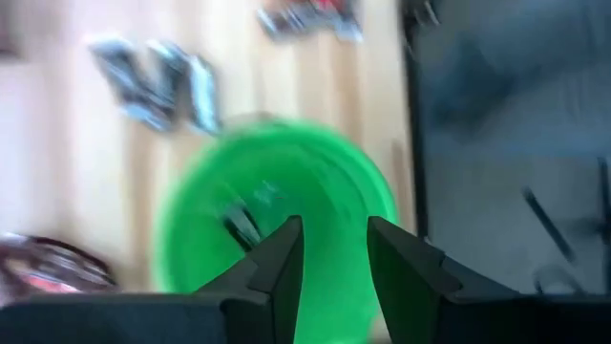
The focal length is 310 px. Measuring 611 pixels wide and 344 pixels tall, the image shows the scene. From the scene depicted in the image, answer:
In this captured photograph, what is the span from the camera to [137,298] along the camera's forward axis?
0.116 ft

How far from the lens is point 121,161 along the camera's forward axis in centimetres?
30.3

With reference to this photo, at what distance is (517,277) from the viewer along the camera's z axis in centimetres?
141.0

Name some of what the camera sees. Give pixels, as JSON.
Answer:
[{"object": "green bowl", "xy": [278, 215]}]

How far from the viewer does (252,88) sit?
1.114ft

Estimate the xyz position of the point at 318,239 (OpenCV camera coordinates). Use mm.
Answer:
(9, 59, 286)

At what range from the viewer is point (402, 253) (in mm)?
76

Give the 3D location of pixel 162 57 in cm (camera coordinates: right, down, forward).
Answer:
(-14.9, -12.0, 31.4)

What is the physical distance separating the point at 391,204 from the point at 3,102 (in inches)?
13.95

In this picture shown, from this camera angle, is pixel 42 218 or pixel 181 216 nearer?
pixel 181 216

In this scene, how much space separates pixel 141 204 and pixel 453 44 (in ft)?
1.408

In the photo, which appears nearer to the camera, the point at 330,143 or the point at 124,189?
the point at 330,143

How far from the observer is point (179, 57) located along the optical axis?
1.023 ft

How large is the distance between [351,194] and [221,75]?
0.194 metres

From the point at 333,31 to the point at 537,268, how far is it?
5.327 ft

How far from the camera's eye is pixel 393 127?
15.09 inches

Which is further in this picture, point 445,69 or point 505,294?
point 445,69

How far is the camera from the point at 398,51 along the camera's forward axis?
38.9 cm
